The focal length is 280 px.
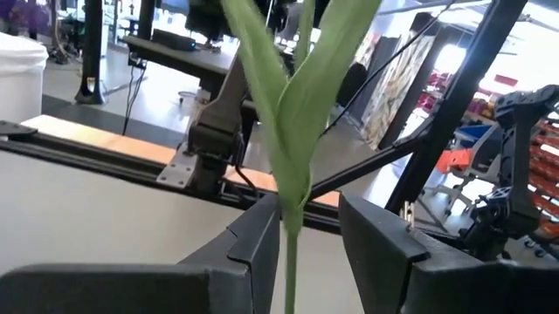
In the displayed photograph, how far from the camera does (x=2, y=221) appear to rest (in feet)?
1.119

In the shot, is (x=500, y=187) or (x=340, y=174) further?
(x=500, y=187)

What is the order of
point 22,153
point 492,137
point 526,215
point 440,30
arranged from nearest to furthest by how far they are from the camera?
1. point 22,153
2. point 526,215
3. point 492,137
4. point 440,30

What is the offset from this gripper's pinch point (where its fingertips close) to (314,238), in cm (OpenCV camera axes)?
(4.8, 12.1, 39.3)

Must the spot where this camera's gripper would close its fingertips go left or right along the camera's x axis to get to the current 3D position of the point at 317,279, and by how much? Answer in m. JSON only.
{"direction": "right", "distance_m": 0.043}

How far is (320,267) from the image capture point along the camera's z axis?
1.453 feet

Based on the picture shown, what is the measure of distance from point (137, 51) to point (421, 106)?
3.595 m

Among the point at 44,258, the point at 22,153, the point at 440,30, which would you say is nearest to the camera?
the point at 44,258

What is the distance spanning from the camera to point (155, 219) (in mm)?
422

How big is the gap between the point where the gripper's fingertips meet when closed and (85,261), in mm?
341

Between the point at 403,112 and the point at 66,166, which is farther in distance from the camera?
the point at 403,112

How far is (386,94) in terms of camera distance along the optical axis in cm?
397.3

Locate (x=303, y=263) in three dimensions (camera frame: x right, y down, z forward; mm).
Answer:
(34, 162, 439)

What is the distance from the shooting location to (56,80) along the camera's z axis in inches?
116.53

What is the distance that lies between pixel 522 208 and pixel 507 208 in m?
0.024

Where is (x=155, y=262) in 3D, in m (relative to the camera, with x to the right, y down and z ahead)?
(-0.160, 0.131, 0.356)

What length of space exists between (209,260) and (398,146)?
484mm

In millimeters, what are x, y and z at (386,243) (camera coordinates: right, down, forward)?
(25, 20, 68)

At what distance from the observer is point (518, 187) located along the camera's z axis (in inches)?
21.97

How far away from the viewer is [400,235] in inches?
2.75

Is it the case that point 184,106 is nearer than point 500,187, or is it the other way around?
point 500,187

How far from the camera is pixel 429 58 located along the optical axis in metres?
3.478

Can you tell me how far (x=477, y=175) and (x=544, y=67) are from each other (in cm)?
249.2

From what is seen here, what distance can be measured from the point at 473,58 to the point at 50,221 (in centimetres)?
64.2

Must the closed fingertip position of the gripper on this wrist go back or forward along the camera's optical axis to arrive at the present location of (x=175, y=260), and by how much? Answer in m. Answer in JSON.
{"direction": "forward", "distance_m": 0.260}

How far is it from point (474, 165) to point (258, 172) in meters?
2.963

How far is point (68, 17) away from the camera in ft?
11.729
